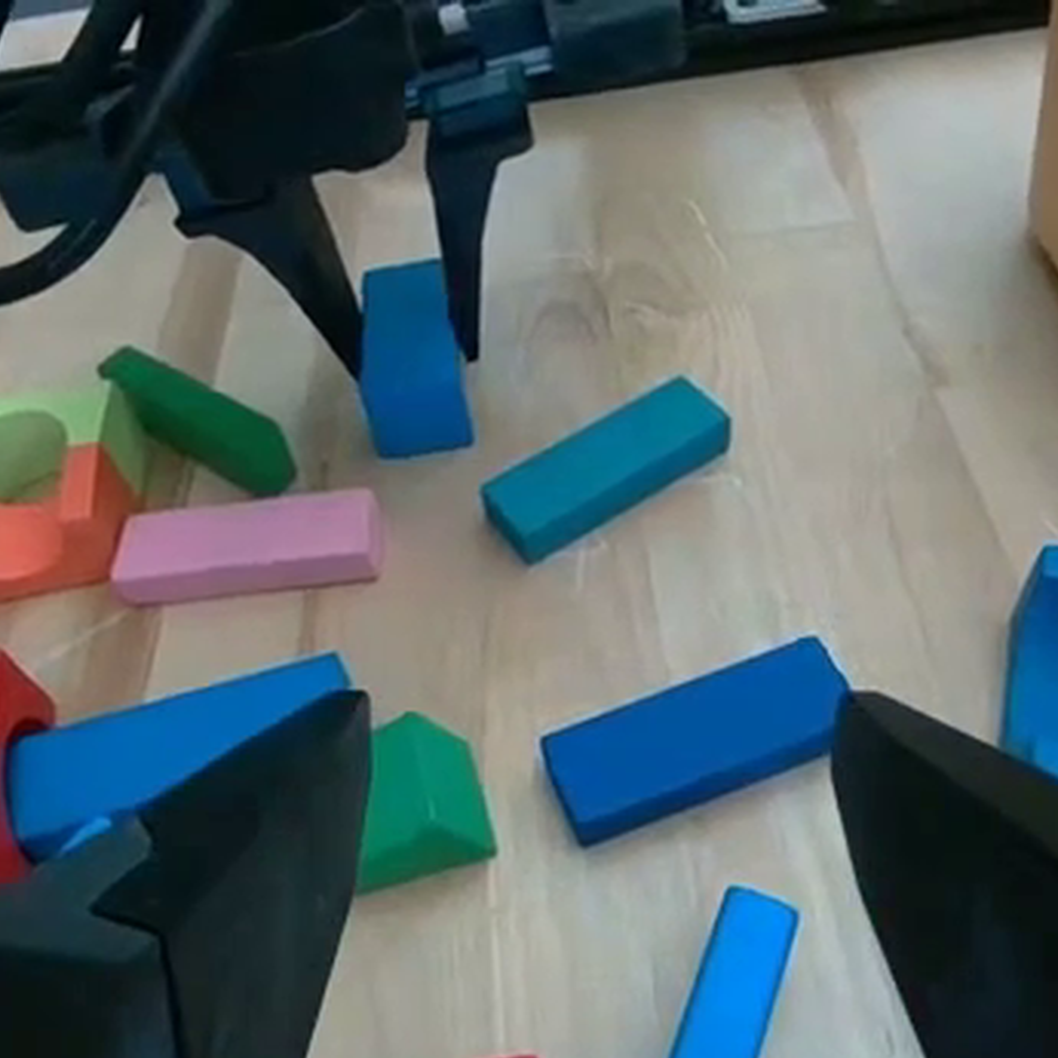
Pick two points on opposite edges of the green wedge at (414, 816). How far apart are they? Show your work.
Actual span ~ 3.5 cm
Edges: (388, 724), (431, 874)
Span in pixels = sqrt((431 - 388)**2 + (874 - 724)**2) = 156 px
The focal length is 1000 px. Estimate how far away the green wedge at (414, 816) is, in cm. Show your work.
Depth = focal length * actual span / span in pixels = 1000 * 3.5 / 156 = 22.4 cm
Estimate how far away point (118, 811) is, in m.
0.23
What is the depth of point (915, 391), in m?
0.30
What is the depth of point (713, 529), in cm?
28.0
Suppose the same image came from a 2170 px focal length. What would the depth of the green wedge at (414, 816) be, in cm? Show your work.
Depth = focal length * actual span / span in pixels = 2170 * 3.5 / 156 = 48.7 cm
